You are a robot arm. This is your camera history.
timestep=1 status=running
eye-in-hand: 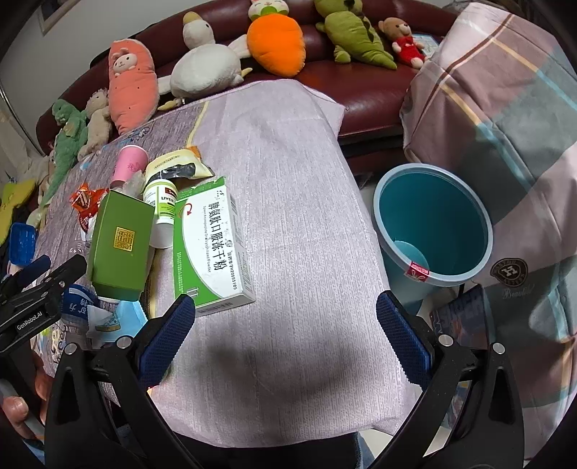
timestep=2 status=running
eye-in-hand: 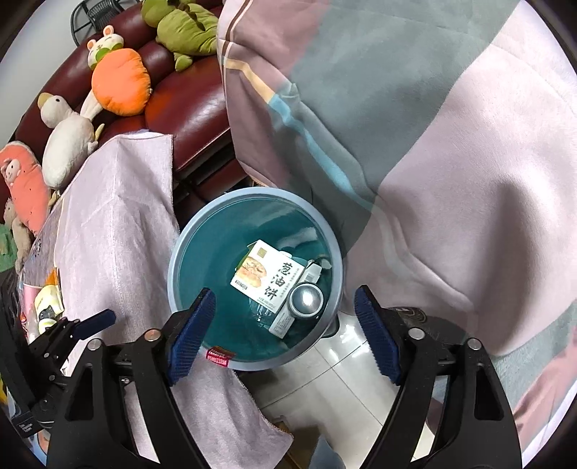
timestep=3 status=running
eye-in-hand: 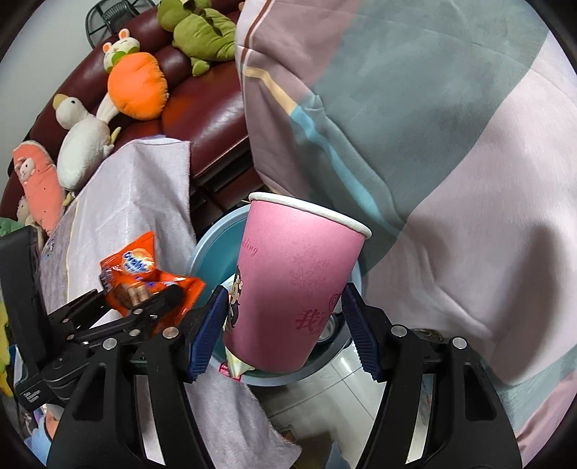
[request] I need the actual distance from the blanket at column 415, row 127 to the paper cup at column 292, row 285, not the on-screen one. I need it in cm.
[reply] approx. 9.8 centimetres
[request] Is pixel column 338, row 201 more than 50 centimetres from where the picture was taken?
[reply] no
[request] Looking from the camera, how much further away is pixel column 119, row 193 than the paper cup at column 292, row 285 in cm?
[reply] approx. 23.7 centimetres
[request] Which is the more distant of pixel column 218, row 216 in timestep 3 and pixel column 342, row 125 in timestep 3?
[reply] pixel column 218, row 216 in timestep 3
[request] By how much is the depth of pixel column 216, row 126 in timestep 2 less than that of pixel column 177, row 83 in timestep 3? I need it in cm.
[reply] 19.3 centimetres
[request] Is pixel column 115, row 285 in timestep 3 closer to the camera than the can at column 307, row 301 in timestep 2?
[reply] yes
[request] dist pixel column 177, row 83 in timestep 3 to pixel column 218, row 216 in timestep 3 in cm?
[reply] approx. 60.3 centimetres
